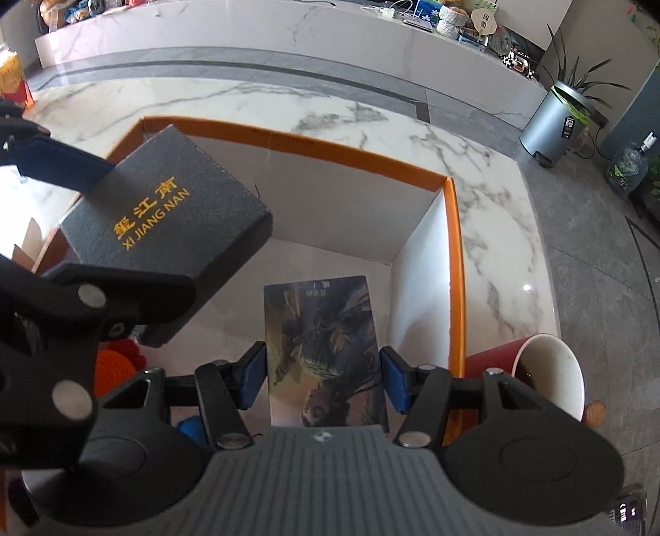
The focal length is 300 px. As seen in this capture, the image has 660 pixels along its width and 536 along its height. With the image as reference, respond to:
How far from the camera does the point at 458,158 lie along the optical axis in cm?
37.6

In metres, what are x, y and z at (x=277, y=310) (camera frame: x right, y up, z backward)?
(-0.021, -0.015, -0.140)

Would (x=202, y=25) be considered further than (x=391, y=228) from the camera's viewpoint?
Yes

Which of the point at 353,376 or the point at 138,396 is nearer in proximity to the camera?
the point at 138,396

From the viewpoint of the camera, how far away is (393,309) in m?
0.24

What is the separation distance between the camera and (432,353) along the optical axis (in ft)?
0.49

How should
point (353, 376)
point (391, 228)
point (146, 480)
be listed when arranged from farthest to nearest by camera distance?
point (391, 228), point (353, 376), point (146, 480)

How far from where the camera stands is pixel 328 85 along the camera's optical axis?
1144 mm

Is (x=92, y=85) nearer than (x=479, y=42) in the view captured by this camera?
Yes

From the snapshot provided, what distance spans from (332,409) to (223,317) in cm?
13.6

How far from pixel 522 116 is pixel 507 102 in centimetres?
12.6

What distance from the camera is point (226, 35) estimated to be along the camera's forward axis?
118.0cm

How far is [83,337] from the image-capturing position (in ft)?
0.15

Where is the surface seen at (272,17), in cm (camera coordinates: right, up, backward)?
(-25.3, 125.5, -108.7)

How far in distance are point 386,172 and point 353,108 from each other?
0.27 metres

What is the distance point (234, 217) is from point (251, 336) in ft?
0.44

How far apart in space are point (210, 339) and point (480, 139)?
4.547 ft

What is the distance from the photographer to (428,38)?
1.06 m

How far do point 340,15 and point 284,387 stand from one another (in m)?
1.56

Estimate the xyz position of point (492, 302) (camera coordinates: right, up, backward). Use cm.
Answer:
(16.7, -2.5, -27.6)

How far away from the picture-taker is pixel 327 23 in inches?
42.98

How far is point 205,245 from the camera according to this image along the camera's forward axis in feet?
0.35

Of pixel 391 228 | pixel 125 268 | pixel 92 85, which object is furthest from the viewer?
pixel 92 85
